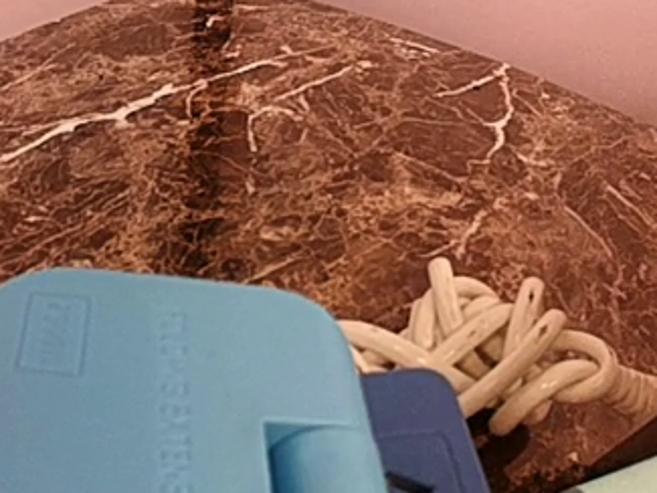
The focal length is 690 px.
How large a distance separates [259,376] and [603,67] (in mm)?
564

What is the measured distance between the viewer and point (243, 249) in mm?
287

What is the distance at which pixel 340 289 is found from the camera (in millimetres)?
278

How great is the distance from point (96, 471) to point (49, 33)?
1.504 ft

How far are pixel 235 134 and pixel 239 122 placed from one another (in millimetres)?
14

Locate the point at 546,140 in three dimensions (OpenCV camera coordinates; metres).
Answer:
(0.141, -0.069, 0.432)

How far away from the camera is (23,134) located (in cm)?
33.7

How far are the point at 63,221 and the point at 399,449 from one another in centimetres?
22.5

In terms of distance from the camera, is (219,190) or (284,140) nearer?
(219,190)

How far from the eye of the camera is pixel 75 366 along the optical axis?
79 millimetres

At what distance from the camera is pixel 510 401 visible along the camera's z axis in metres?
0.203

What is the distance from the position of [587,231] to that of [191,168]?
8.11 inches

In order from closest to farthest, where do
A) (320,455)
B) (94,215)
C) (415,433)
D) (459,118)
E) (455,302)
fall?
(320,455), (415,433), (455,302), (94,215), (459,118)

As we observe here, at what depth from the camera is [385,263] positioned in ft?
0.974

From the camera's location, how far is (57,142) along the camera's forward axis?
1.097 ft

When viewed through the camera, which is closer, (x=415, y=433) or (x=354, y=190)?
(x=415, y=433)

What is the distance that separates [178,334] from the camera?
0.089 meters

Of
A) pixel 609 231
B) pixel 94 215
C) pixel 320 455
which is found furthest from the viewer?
pixel 609 231

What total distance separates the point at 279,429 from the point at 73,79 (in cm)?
36.5

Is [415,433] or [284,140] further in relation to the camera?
[284,140]

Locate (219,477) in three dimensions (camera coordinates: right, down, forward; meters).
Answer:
(-0.012, 0.026, 0.074)

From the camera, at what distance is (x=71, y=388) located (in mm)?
77

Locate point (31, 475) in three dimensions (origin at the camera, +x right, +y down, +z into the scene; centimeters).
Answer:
(-3.1, 2.4, 6.6)
